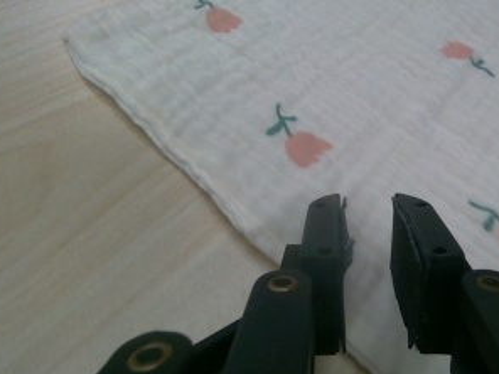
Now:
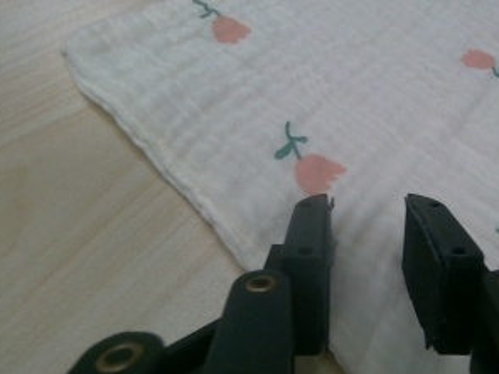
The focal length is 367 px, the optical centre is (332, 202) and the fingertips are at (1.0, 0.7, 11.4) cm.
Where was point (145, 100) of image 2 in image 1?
[144, 83]
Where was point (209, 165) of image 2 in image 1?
[205, 142]
